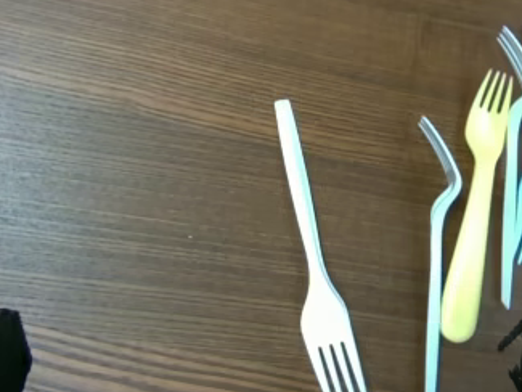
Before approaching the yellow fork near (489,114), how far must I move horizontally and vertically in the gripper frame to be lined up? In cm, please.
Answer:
right by 12.9, then down by 4.8
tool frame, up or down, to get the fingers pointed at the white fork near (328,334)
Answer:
down
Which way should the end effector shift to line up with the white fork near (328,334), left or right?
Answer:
right
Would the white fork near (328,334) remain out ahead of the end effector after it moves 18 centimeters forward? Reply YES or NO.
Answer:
NO
